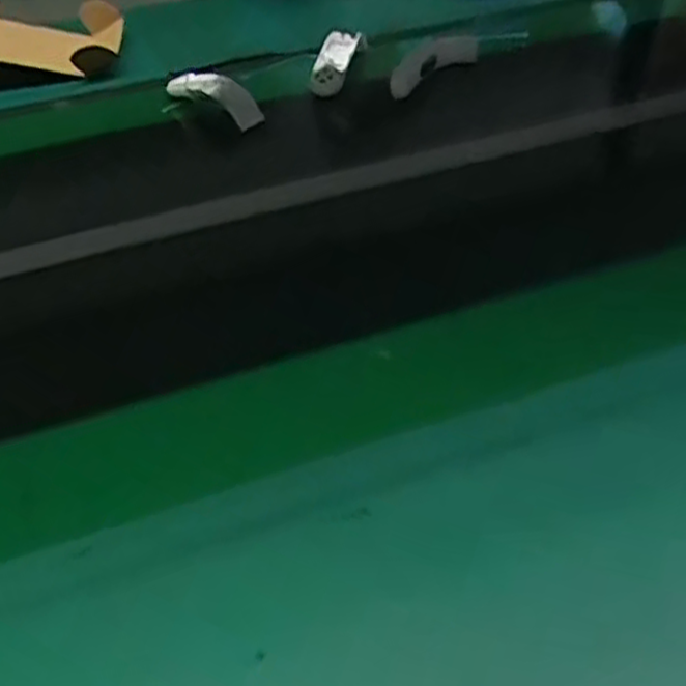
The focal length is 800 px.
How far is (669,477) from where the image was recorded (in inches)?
26.61

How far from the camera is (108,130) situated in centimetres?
127.1

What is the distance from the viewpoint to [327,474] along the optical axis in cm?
64.3

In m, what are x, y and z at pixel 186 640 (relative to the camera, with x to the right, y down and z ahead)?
(-0.118, 0.224, 0.599)

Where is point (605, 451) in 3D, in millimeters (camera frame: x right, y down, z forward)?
(217, 90, 682)

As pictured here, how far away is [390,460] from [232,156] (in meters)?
0.719

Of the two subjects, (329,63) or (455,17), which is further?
(455,17)

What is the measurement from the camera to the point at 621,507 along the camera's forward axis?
2.161ft

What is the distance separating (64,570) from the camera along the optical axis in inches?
23.84

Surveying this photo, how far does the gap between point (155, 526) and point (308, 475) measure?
127mm

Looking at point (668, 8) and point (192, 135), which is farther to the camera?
point (668, 8)

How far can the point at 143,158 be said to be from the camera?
1.326 meters

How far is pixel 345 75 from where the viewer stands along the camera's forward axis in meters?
1.191

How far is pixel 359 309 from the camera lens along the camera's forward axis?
1479 millimetres

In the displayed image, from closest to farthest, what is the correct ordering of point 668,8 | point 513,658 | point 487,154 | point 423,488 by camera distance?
point 513,658
point 423,488
point 487,154
point 668,8

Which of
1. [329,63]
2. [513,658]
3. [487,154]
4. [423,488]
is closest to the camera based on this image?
[513,658]

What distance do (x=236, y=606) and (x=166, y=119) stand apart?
0.833 m

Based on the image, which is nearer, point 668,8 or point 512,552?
point 512,552

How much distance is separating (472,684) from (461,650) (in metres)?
0.023

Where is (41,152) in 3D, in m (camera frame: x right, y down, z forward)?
(-0.537, -0.339, 1.381)

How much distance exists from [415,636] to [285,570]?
0.106 m

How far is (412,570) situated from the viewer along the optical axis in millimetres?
606

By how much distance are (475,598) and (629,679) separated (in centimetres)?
11.4
